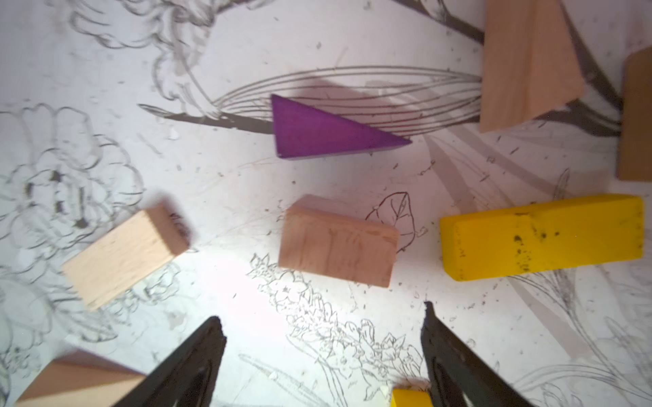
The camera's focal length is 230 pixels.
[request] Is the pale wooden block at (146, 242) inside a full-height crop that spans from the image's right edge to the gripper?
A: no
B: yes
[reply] A: no
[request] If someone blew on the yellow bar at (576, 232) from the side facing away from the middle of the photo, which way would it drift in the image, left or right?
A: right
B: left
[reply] B: left
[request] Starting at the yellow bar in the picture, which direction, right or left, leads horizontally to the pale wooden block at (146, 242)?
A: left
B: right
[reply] A: left
